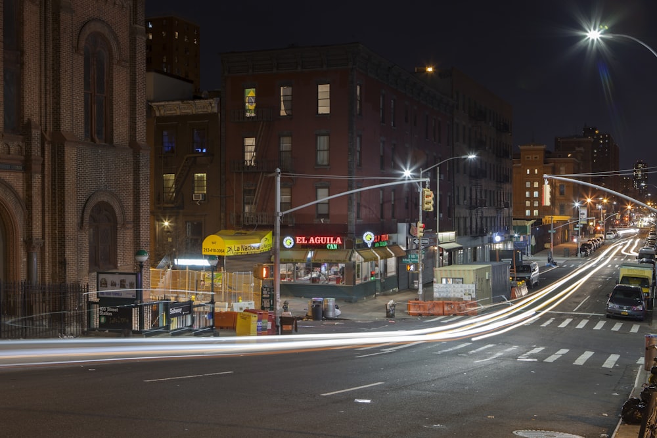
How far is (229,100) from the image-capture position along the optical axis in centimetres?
4756

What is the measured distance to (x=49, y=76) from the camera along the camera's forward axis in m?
24.2

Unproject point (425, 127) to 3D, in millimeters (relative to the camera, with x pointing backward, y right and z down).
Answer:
(-59156, 8668, -8168)

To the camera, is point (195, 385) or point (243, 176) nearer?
point (195, 385)

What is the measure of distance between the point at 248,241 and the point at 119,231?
43.3 feet

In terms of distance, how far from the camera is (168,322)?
25.9 m

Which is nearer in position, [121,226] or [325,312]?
[121,226]

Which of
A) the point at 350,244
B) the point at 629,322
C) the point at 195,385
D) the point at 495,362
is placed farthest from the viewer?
the point at 350,244

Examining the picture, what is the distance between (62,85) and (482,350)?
1869cm

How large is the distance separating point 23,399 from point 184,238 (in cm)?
3644

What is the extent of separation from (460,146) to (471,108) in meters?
6.72

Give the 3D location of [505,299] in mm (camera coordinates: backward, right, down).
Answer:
(-48438, 12967, 5870)

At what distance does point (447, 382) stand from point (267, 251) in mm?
29388

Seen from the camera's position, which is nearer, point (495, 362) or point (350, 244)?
point (495, 362)

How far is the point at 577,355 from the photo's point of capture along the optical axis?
979 inches

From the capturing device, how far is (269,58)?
153 feet

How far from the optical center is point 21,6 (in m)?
23.4

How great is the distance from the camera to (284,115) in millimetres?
46531

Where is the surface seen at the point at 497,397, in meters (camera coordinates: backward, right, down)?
(-15.47, 3.94, 4.18)

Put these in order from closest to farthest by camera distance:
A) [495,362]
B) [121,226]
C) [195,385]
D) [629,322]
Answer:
[195,385]
[495,362]
[121,226]
[629,322]

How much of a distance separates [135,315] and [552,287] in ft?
139

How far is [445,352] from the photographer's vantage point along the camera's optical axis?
24453 mm

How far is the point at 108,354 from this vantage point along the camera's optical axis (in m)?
21.0
